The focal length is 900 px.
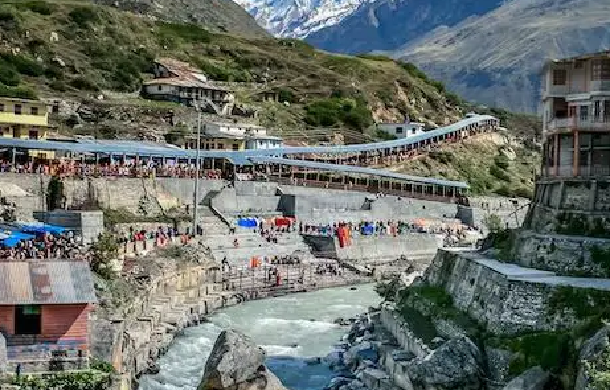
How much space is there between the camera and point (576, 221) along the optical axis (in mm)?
41269

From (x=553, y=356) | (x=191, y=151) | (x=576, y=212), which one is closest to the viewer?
(x=553, y=356)

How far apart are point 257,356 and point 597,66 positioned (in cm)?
2830

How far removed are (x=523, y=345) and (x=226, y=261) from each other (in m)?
30.6

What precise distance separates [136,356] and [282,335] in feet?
37.3

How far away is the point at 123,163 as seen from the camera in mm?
67406

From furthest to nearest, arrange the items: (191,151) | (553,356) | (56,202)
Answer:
1. (191,151)
2. (56,202)
3. (553,356)

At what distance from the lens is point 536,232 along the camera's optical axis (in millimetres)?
42935

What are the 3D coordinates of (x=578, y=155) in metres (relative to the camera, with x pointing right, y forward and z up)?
(14.02, 44.98, 2.03)

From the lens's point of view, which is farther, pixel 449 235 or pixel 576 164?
pixel 449 235

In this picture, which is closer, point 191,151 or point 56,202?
point 56,202

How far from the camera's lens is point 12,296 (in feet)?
75.5

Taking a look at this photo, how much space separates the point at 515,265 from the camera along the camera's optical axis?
3937 centimetres

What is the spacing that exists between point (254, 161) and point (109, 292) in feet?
122

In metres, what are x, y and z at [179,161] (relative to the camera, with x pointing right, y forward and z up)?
(-9.98, 72.95, 2.64)

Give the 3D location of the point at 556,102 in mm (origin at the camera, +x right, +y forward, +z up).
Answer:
(13723, 48069, 5062)

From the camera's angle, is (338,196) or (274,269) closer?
(274,269)

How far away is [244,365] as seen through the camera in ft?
83.1

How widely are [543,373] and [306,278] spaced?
1286 inches

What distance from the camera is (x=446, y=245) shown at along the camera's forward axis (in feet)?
234

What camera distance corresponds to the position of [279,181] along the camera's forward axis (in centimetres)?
7584

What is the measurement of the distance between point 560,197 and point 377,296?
16.6 m

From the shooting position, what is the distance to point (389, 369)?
35.3 m
